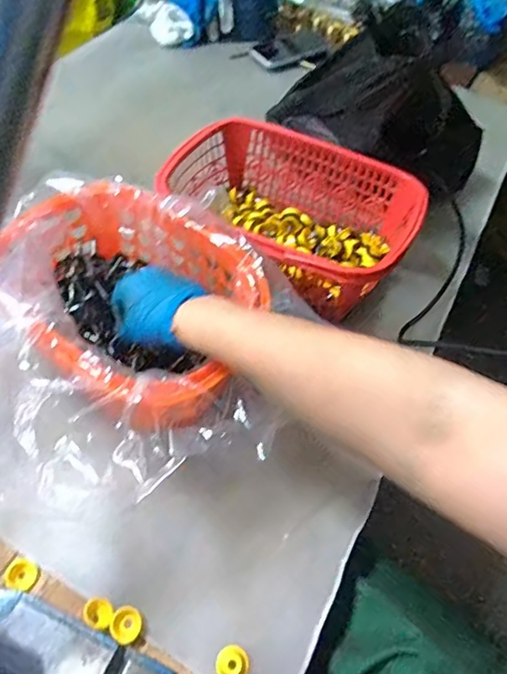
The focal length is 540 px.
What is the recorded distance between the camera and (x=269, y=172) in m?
0.701

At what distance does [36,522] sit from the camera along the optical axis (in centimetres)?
45.9

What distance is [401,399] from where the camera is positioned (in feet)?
1.056

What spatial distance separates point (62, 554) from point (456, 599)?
36.4cm

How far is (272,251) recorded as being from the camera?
536 mm

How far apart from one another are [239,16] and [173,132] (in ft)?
1.318

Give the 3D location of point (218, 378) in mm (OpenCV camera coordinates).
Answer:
(-28, 34, 435)

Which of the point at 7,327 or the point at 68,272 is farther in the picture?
the point at 68,272

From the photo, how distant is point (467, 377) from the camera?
318 millimetres

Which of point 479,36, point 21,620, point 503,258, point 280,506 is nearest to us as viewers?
point 21,620

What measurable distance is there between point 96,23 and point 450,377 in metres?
1.390

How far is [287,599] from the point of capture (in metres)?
0.458

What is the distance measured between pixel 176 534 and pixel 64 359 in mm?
180

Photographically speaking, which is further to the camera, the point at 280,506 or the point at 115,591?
the point at 280,506

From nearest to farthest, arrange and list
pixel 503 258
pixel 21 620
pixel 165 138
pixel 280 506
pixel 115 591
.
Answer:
pixel 21 620, pixel 115 591, pixel 280 506, pixel 165 138, pixel 503 258

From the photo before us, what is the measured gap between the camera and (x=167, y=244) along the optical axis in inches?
21.75

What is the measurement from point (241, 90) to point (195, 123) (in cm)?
12.1

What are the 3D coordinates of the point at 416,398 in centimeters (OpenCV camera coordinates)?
(9.5, 3.6, 31.8)

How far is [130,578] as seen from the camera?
17.77 inches

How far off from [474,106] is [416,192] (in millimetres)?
517

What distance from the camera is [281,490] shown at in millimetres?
504

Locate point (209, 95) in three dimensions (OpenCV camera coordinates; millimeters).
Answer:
(-72, -391, 855)

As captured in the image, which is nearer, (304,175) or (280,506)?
(280,506)
